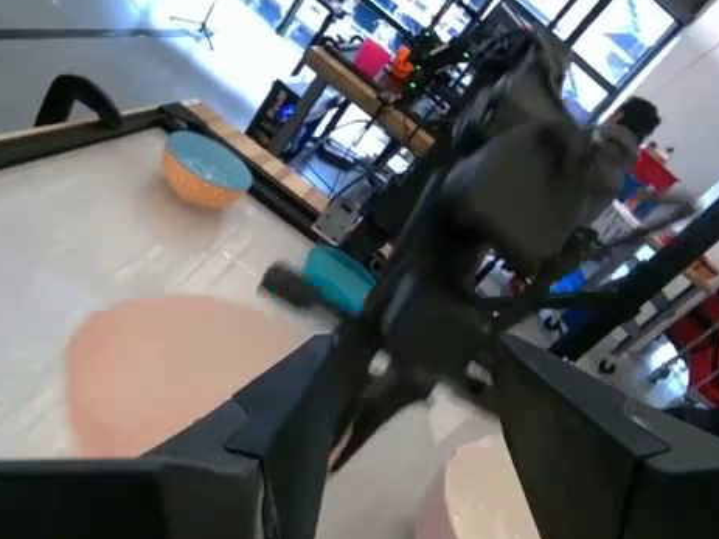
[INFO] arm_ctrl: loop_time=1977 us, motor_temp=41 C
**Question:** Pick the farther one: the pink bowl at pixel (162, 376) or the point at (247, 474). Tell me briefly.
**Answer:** That would be the pink bowl at pixel (162, 376).

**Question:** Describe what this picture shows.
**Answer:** A tilted view from a gripper shows a pale tabletop with colourful dishes, a blurry black robot arm, and a workshop with large windows behind.

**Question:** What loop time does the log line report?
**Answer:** The loop time is 1977 us.

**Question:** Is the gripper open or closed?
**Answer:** The gripper is open.

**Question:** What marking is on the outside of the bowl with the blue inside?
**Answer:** Small pale speckles

